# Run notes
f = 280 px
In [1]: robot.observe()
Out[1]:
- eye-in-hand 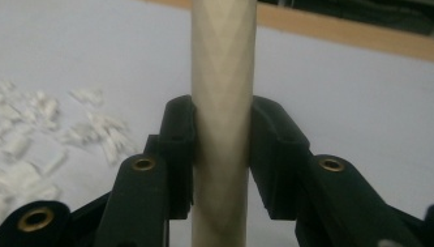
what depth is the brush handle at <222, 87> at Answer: Around 9.1 centimetres.
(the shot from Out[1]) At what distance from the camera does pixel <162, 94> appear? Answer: Around 27.8 centimetres.
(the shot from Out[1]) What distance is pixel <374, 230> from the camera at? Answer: Around 5.6 centimetres.
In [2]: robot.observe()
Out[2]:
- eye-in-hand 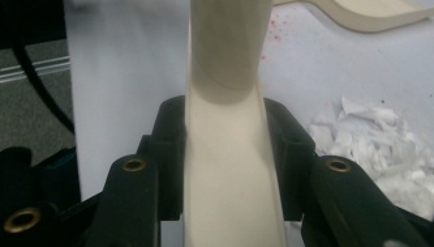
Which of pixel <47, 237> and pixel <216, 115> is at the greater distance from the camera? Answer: Pixel <216, 115>.
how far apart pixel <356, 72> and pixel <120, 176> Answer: Around 22.7 centimetres.
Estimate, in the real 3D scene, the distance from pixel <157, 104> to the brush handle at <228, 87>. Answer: Around 11.8 centimetres.
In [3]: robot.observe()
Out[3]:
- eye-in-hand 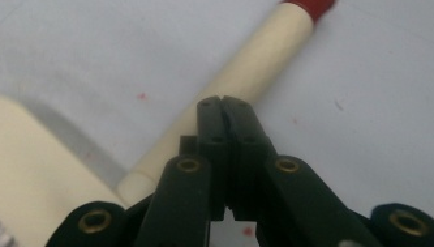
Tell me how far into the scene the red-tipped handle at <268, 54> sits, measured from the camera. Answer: Around 13.5 centimetres.
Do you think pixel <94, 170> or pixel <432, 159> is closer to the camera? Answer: Pixel <94, 170>.
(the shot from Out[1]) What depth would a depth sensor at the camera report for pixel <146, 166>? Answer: Around 7.5 centimetres.
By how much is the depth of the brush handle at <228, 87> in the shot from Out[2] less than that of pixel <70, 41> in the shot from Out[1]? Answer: 23.2 centimetres.
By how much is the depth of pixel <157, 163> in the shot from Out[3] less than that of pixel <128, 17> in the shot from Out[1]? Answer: 27.4 centimetres.
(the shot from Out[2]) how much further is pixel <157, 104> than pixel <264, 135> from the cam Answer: Around 11.4 centimetres.
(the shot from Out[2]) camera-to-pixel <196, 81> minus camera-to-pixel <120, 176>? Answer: Around 3.3 centimetres.
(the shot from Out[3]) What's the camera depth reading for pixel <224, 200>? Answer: Around 8.1 centimetres.
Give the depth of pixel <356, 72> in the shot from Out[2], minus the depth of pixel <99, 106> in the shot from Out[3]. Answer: 11.3 centimetres.
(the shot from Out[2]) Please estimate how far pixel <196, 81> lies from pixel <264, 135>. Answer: Around 3.1 centimetres.
